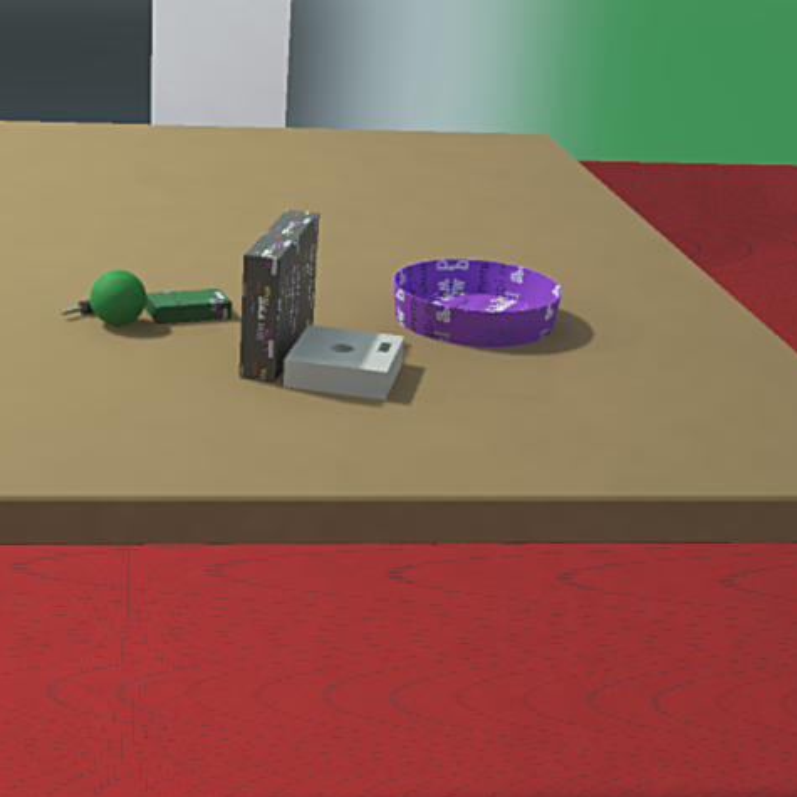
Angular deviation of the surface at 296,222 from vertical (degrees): 89 degrees
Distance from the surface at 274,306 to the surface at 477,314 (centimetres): 16.5 cm
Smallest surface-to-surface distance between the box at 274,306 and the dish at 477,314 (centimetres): 6.2 cm
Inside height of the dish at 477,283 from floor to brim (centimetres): 2.5 cm
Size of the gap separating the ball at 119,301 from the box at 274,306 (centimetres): 8.8 cm
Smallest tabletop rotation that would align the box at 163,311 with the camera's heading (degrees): 64 degrees
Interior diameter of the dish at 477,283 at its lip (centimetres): 12.0 cm
